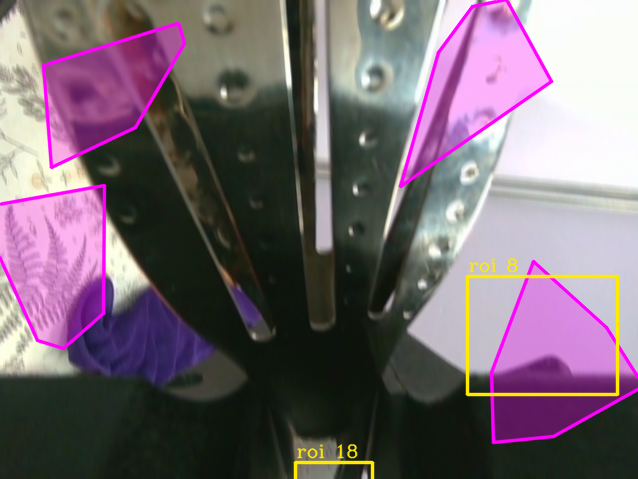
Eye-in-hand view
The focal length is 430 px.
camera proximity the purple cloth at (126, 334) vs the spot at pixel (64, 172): spot at pixel (64, 172)
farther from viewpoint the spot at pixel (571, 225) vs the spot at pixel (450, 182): spot at pixel (571, 225)
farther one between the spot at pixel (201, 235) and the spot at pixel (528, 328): spot at pixel (528, 328)
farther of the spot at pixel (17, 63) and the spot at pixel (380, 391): spot at pixel (17, 63)
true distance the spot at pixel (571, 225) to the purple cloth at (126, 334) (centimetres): 76.4
